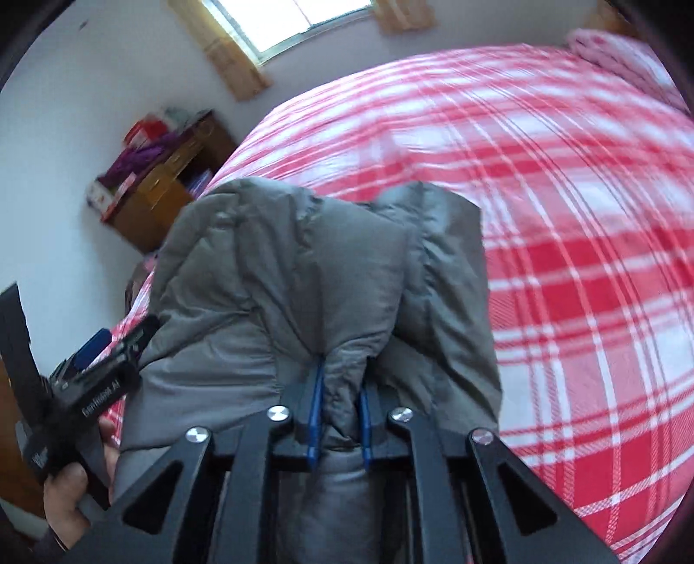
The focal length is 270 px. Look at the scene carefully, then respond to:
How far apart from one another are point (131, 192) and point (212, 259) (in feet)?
5.303

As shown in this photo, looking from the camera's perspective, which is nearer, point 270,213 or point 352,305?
point 352,305

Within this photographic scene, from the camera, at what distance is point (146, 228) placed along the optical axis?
1.405 meters

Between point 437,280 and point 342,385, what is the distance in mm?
74

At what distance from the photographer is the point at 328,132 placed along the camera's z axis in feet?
1.513

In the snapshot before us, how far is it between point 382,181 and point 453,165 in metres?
0.085

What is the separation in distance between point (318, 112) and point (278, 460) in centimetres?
78.1

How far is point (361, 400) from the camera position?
0.303ft

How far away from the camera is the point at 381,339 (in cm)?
11.6

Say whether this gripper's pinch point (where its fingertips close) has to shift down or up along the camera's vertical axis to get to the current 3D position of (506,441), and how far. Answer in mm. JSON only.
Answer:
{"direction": "down", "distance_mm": 42}

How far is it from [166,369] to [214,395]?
4.2 cm

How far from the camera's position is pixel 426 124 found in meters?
0.319

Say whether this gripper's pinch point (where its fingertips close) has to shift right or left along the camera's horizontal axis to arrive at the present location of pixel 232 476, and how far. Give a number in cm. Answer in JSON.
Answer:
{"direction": "left", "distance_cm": 2.7}

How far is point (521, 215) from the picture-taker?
177mm

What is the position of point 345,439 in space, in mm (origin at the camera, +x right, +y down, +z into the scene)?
(3, 57, 95)

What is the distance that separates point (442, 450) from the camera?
0.062m

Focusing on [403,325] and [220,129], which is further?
[220,129]

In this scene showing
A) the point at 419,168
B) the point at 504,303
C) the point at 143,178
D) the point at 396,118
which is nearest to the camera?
the point at 504,303

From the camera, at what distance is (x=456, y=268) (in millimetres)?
134

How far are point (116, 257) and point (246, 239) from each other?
2.047m

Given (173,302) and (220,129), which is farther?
(220,129)

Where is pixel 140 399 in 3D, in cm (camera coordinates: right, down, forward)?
(-14.6, 7.6, 14.5)

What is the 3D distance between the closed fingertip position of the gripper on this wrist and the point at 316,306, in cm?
3.5

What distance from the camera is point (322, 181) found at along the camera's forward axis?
0.347 metres

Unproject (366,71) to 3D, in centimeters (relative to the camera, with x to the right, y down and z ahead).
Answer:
(11.8, -93.0, 80.2)

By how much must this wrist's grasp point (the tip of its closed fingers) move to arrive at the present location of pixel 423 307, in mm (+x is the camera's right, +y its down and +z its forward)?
(42, -31, 2)

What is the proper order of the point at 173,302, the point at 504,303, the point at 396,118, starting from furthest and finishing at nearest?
1. the point at 396,118
2. the point at 173,302
3. the point at 504,303
